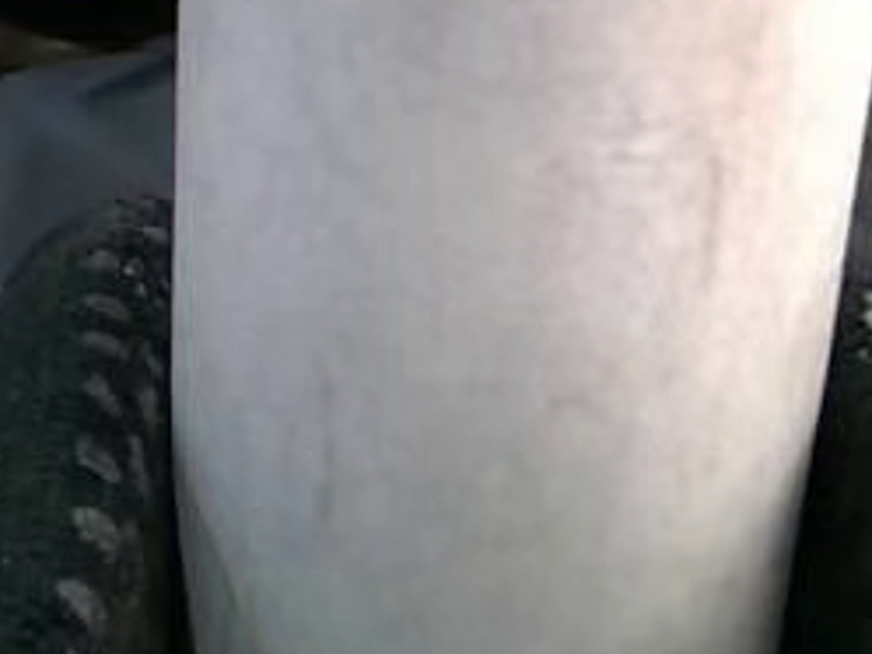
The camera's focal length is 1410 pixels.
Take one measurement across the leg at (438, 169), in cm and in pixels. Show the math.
Physical span ≈ 3.1 cm
Edges: (180, 164), (855, 179)
Span in pixels = √((855 - 180)² + (179 - 164)²) = 675 px
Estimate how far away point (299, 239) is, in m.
0.061
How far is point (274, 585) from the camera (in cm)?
6.6
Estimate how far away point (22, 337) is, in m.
0.072
